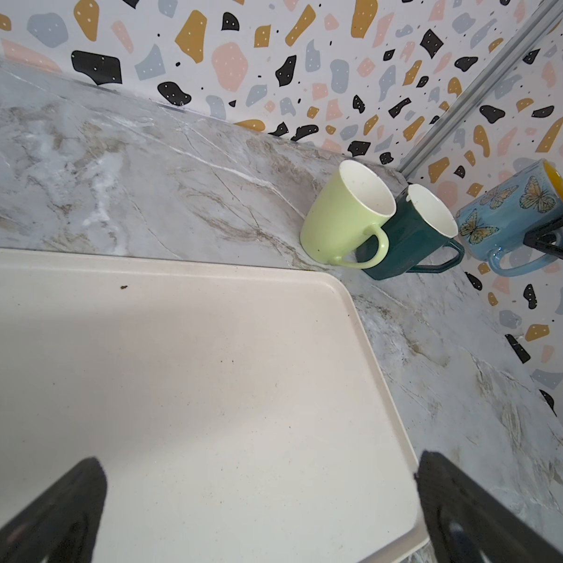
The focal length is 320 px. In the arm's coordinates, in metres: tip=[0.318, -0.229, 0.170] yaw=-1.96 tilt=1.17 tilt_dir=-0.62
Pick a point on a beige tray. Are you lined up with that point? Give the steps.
Beige tray: pixel (205, 374)
Going straight down, the gripper lands at: (155, 512)
Error right in the picture ≈ 0.024 m
Error up in the picture ≈ 0.093 m
Picture right, in the arm's axes = (cos(yaw), sin(yaw)) = (cos(-1.96), sin(-1.96)) = (-0.379, -0.925)
Picture up, in the arm's axes = (-sin(yaw), cos(yaw)) = (0.925, -0.379)
Move = error right * picture right + error up * picture up = 0.024 * (-0.379, -0.925) + 0.093 * (0.925, -0.379) = (0.077, -0.057) m
Goal = tip + move = (0.318, -0.229) + (0.077, -0.057) = (0.395, -0.286) m
Length of the move = sqrt(0.077^2 + (-0.057)^2) = 0.096 m
Lined up (within 0.02 m)? 0.096 >= 0.02, so no
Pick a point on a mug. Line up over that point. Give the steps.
Mug: pixel (349, 214)
Going straight down, the gripper lands at: (155, 512)
Error right in the picture ≈ 0.142 m
Error up in the picture ≈ 0.257 m
Picture right, in the arm's axes = (cos(yaw), sin(yaw)) = (cos(-1.96), sin(-1.96)) = (-0.379, -0.925)
Picture up, in the arm's axes = (-sin(yaw), cos(yaw)) = (0.925, -0.379)
Move = error right * picture right + error up * picture up = 0.142 * (-0.379, -0.925) + 0.257 * (0.925, -0.379) = (0.184, -0.229) m
Goal = tip + move = (0.318, -0.229) + (0.184, -0.229) = (0.502, -0.458) m
Length of the move = sqrt(0.184^2 + (-0.229)^2) = 0.294 m
Lined up before moving (within 0.02 m)? 0.294 >= 0.02, so no
